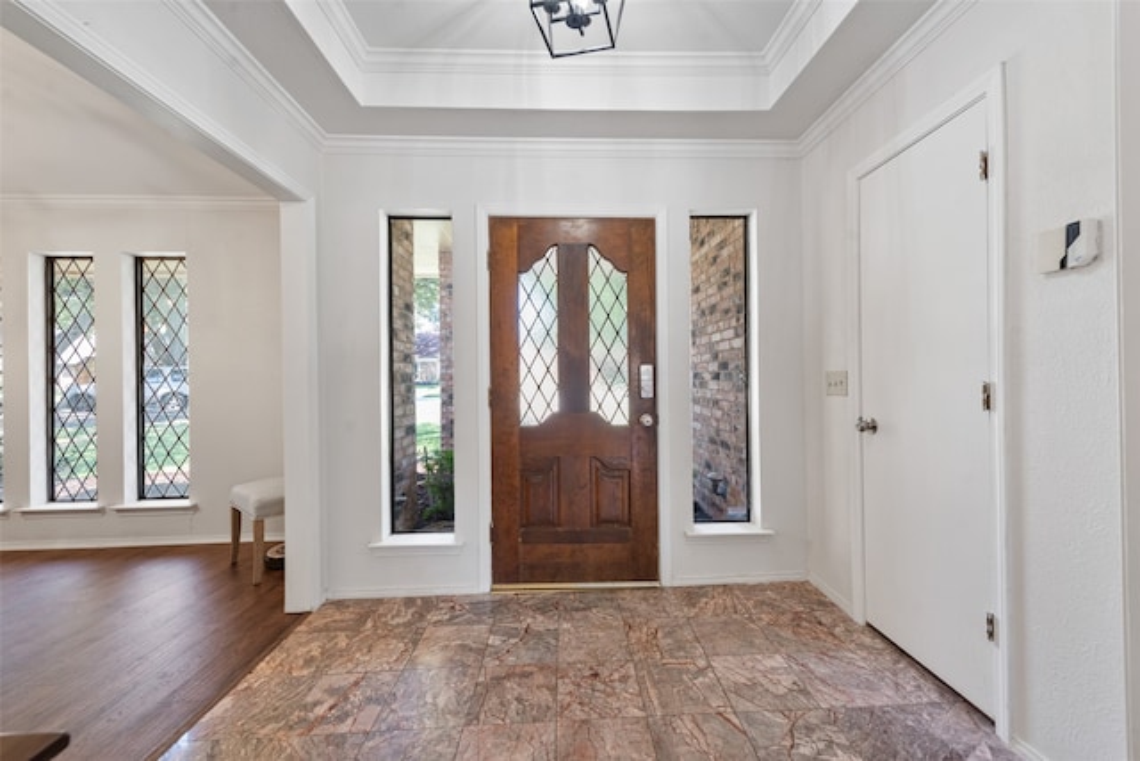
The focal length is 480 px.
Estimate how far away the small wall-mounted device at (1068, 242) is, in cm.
126.8
